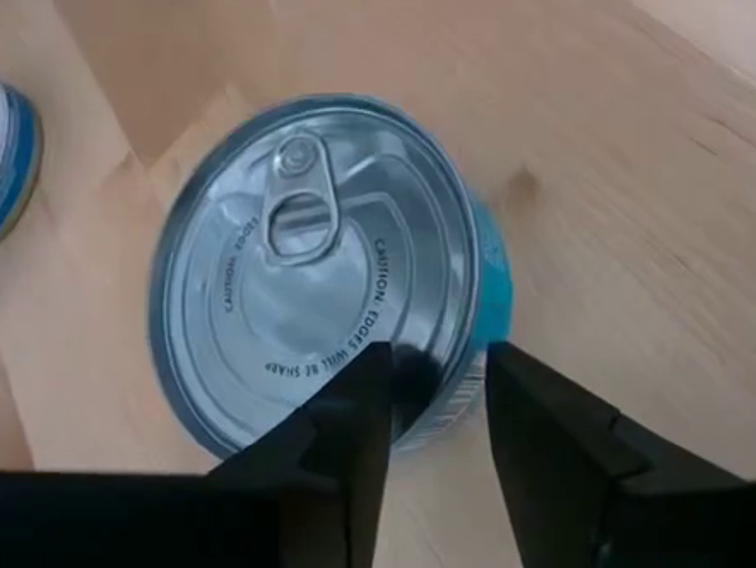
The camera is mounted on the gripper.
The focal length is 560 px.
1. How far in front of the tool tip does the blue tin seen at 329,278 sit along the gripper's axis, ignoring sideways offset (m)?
0.012 m or so.
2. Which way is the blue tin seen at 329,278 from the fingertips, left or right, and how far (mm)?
About 24 mm to the left, I think.
